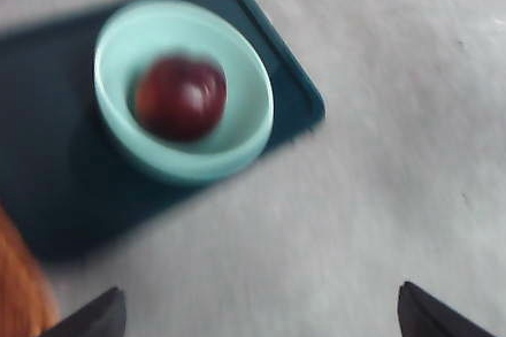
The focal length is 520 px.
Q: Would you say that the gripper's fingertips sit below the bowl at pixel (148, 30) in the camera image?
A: yes
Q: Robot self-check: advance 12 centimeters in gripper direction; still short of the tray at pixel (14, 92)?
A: yes
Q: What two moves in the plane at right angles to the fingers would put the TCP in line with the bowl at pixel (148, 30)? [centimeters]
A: left by 8 centimeters and up by 4 centimeters
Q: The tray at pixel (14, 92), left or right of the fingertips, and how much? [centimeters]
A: left by 17 centimeters
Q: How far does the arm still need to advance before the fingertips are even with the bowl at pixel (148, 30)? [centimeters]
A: 28 centimeters
